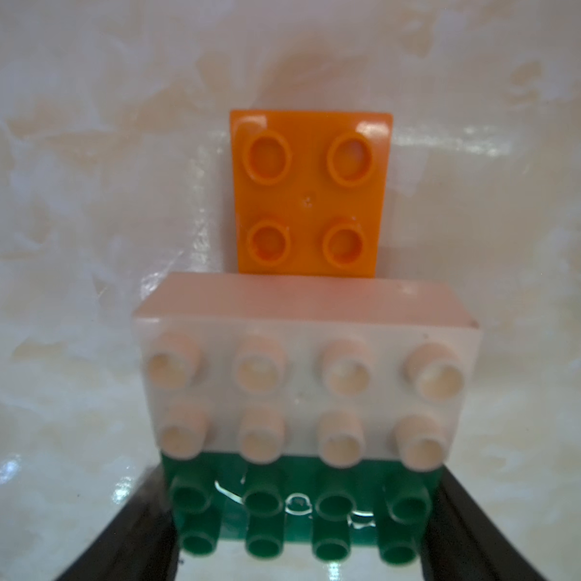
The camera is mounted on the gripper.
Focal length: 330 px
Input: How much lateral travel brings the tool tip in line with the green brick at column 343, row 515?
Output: right by 1.0 cm
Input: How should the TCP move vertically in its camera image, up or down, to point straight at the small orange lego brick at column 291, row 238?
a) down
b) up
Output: b) up
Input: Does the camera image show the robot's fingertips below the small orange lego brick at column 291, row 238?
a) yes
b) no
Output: a) yes
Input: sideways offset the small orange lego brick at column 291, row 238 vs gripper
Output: left by 0.1 cm
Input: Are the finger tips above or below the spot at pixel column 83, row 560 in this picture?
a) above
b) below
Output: a) above
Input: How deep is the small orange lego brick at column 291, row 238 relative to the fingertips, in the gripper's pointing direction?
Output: 0.6 cm
